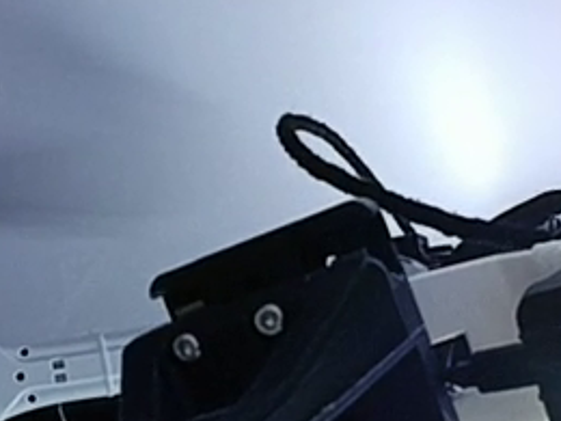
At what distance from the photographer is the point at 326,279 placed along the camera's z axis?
0.524 ft

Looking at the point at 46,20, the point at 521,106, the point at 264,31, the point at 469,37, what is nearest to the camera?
the point at 46,20

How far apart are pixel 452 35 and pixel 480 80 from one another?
0.064 metres

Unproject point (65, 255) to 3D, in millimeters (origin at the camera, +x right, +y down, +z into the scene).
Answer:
(-222, 47, 744)

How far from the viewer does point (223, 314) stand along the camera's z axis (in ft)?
0.553

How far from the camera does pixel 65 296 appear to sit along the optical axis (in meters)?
0.771

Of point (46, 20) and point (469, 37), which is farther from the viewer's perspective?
point (469, 37)

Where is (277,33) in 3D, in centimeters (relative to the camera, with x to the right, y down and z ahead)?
(-0.2, -16.3, 67.1)

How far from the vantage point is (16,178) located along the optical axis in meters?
0.687

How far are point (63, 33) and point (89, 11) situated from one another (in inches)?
1.20

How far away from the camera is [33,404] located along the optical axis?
0.510 meters

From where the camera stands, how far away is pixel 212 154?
0.721 metres

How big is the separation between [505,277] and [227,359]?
10.5 centimetres

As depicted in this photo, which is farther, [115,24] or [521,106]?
[521,106]

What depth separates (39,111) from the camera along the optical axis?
657 millimetres

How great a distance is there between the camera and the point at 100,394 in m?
0.526

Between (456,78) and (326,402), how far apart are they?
65.1 cm

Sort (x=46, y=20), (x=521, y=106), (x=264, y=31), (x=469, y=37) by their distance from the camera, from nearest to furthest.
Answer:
(x=46, y=20) < (x=264, y=31) < (x=469, y=37) < (x=521, y=106)

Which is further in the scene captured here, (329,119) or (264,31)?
(329,119)

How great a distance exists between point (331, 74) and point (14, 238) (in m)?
0.357

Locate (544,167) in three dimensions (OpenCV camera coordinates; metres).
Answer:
(0.307, -0.050, 0.824)

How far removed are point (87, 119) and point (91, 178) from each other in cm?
6.3

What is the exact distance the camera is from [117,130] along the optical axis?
68.6 cm
